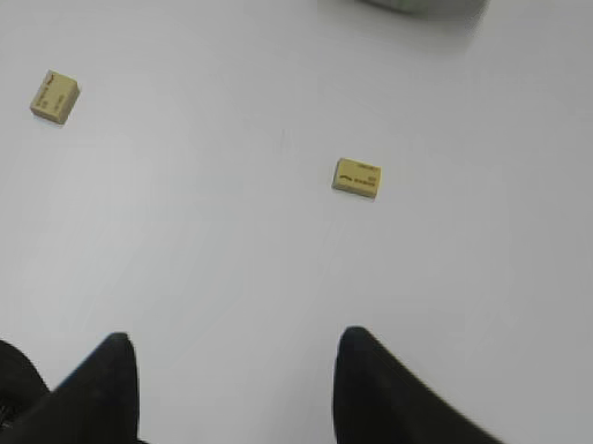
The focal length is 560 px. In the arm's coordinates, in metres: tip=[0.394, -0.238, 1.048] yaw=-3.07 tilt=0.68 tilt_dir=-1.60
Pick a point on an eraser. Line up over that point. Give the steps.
Eraser: at (52, 104)
Where the gripper would land: (201, 390)
Gap right in the picture ≈ -0.105 m
Gap up in the picture ≈ 0.197 m
Picture right, in the arm's axes = (cos(yaw), sin(yaw)) = (cos(-3.07), sin(-3.07)) = (-0.997, -0.072)
Picture up, in the arm's axes = (-sin(yaw), cos(yaw)) = (0.072, -0.997)
Move = gap right * picture right + gap up * picture up = -0.105 * (-0.997, -0.072) + 0.197 * (0.072, -0.997) = (0.119, -0.189) m
New position = tip + move = (0.394, -0.238) + (0.119, -0.189) = (0.513, -0.427) m
Distance to move = sqrt(0.119^2 + (-0.189)^2) = 0.223 m
Lined up before the move (within 0.02 m)? 0.223 >= 0.02, so no
